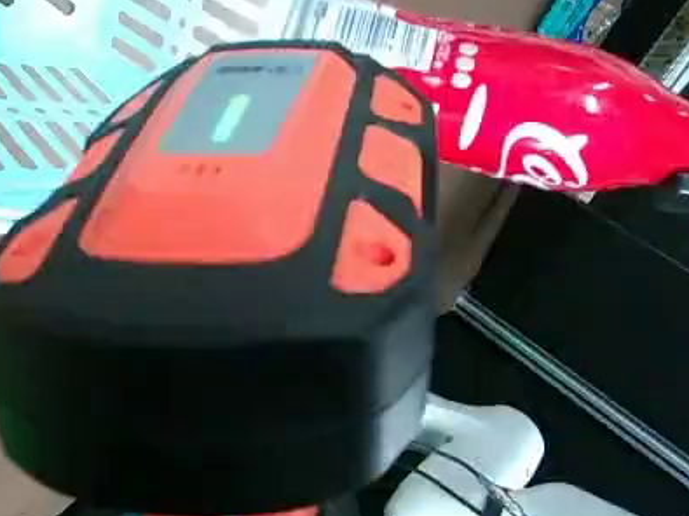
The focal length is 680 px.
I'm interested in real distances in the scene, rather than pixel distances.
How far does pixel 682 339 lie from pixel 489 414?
58.0 cm

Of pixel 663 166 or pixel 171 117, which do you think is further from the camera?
pixel 663 166

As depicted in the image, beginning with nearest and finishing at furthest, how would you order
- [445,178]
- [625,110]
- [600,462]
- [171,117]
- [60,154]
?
[171,117] → [625,110] → [60,154] → [445,178] → [600,462]

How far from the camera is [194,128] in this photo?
105 mm

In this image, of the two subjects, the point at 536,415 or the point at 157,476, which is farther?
the point at 536,415

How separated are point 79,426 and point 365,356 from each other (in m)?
0.033

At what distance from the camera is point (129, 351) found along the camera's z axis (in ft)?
0.228

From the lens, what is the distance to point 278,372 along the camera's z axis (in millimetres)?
71

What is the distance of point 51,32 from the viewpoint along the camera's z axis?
1.535 ft

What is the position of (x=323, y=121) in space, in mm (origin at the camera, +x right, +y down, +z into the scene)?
(-4, -22, 108)

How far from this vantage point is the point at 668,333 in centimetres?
131.7

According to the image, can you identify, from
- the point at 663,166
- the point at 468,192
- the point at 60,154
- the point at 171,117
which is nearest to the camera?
the point at 171,117

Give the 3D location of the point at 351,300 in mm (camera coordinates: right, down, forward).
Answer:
(1, 5, 75)

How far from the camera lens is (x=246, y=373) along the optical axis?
0.232ft

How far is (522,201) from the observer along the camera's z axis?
1.437 meters

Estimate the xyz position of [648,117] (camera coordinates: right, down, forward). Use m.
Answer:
(0.108, -0.050, 0.254)

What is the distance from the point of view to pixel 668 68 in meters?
1.000

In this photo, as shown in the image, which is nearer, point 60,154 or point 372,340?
point 372,340

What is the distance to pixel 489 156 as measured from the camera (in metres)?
0.262

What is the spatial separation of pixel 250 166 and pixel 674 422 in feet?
4.774

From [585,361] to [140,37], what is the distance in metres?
1.219

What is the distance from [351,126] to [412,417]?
1.86 inches

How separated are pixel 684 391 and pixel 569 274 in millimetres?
303
